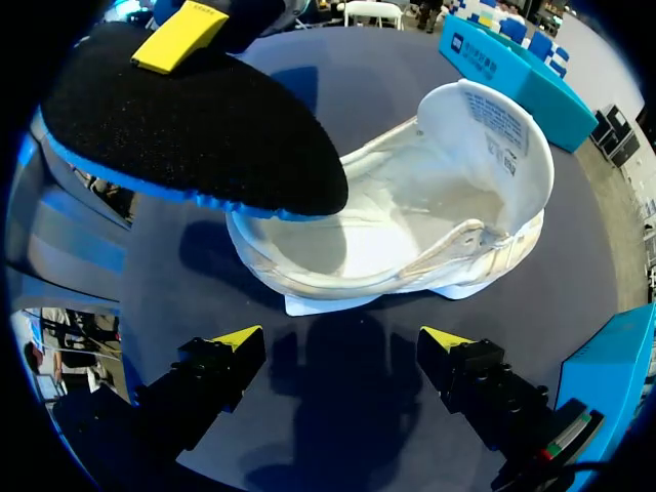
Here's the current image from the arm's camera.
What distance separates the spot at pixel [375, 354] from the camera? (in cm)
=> Its depth is about 17.3 cm.
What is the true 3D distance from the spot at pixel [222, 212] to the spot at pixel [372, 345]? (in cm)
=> About 21.2 cm.
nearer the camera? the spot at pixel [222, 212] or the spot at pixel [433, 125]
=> The spot at pixel [433, 125] is nearer the lens.
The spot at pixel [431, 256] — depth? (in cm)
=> Roughly 9.4 cm from the viewpoint.
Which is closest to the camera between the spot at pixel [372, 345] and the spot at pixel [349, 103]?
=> The spot at pixel [372, 345] is closer.
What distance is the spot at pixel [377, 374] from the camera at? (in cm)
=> Estimated at 16.8 cm.
